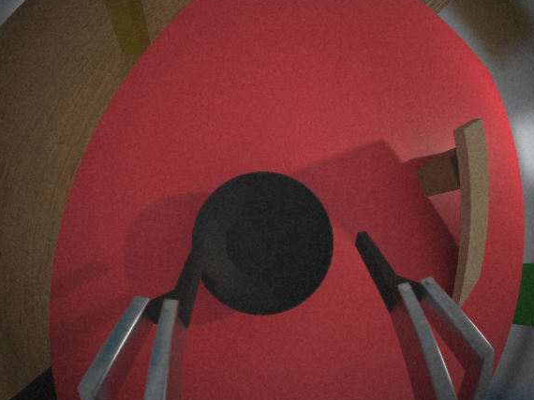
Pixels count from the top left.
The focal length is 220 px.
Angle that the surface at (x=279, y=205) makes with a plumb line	60 deg
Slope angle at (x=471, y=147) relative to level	17 deg
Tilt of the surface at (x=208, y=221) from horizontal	44 deg
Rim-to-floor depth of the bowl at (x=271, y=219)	22 millimeters
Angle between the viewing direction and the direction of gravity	16 deg
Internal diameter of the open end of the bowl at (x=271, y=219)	93 millimeters
